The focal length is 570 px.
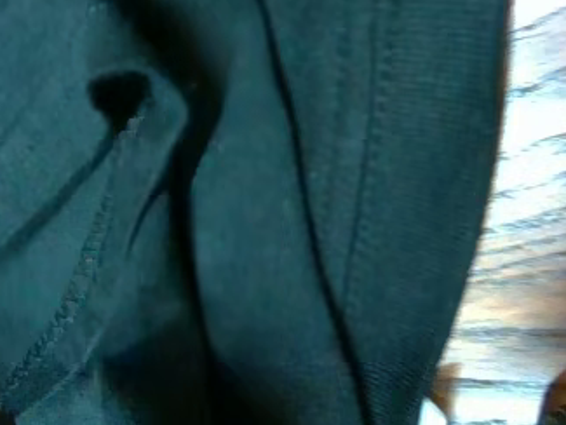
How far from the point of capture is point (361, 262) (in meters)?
0.103

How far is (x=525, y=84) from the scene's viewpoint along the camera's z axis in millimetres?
87

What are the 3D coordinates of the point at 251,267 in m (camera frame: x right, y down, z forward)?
(-0.006, 0.011, 0.109)

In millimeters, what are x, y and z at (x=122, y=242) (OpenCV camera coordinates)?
(-32, 6, 112)

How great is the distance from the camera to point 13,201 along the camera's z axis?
117 mm

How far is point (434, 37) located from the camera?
89mm

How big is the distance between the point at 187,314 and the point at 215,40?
2.12 inches

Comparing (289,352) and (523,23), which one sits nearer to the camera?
(523,23)

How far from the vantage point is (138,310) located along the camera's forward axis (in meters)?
0.114

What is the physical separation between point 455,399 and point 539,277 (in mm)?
28

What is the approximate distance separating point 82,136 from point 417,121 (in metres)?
0.062

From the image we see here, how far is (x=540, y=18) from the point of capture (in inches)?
3.29

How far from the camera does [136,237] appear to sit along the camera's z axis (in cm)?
11.1

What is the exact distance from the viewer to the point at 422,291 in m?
0.100

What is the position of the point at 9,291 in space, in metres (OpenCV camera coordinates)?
(-0.063, 0.018, 0.129)

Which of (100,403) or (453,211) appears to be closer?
(453,211)

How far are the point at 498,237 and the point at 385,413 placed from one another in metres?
0.041

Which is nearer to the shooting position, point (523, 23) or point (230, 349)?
point (523, 23)

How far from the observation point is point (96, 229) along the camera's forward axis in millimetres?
116

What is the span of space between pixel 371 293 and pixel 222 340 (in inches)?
1.32

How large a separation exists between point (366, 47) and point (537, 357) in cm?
5.9
